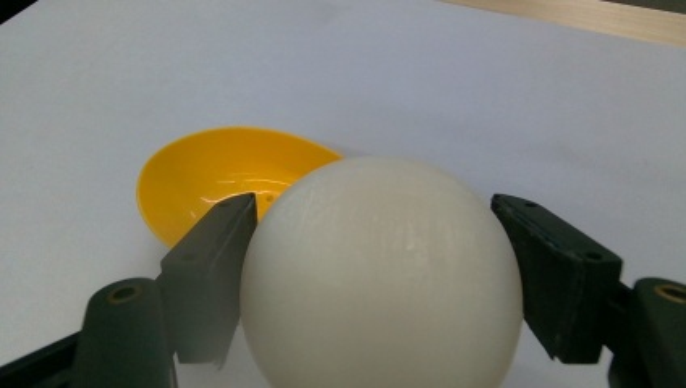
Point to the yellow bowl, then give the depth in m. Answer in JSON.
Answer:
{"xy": [219, 183], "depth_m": 0.189}

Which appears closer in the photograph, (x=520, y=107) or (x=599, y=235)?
(x=599, y=235)

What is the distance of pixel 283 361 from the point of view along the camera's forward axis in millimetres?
68

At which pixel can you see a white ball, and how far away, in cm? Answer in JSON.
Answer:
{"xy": [379, 280], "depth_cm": 6.4}

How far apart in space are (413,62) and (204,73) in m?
0.17

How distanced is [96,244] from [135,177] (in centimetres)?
5.1

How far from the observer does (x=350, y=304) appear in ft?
0.21

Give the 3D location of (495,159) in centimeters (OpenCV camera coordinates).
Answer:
(9.8, -2.3, 22.2)

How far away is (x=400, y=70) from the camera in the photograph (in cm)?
26.5

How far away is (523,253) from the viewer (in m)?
0.08

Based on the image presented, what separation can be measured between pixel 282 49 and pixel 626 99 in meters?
0.25

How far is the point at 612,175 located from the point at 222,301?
235 millimetres

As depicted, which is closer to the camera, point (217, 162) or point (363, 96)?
point (217, 162)

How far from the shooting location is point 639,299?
6.1cm

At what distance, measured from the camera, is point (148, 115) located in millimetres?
269

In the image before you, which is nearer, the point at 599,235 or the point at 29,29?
the point at 599,235

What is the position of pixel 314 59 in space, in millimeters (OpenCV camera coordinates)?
(-22, -109, 281)

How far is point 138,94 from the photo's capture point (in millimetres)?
283

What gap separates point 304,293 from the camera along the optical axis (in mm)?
66
